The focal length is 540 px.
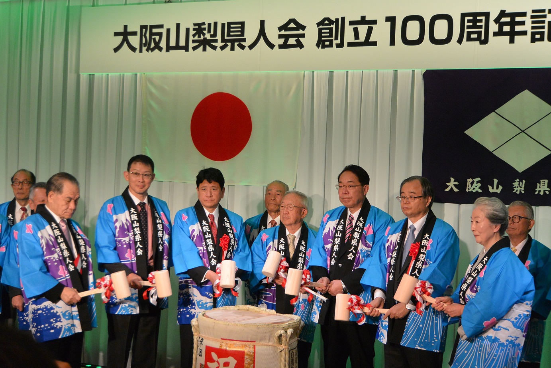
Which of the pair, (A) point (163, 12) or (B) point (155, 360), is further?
(A) point (163, 12)

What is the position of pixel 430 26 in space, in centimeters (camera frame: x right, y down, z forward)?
(111, -113, 388)

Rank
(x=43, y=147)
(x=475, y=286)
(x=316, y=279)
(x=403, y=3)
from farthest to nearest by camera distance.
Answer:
(x=43, y=147)
(x=403, y=3)
(x=316, y=279)
(x=475, y=286)

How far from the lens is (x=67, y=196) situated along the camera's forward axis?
287 centimetres

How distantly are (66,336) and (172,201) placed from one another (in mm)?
1784

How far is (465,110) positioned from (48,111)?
11.2ft

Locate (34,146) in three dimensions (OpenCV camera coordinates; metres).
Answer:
(-2.09, -0.32, 4.71)

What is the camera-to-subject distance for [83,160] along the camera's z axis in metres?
4.62

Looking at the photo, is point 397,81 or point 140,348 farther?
point 397,81

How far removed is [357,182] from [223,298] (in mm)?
1084

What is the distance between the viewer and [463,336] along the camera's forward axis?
251 centimetres

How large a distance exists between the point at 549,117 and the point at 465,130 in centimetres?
55

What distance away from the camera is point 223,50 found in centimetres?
428

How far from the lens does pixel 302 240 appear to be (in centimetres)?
347

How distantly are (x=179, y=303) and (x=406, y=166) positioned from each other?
6.30 feet

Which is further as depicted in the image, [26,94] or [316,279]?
[26,94]

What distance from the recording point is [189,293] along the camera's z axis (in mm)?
3395

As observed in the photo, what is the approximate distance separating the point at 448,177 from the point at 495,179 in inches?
12.3

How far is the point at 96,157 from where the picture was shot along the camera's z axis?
457 centimetres

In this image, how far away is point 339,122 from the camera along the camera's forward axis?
4.17 m

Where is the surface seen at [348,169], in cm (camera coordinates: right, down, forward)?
(45, -9, 336)

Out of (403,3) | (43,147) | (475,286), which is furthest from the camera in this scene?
(43,147)

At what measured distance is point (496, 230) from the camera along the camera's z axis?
8.21ft
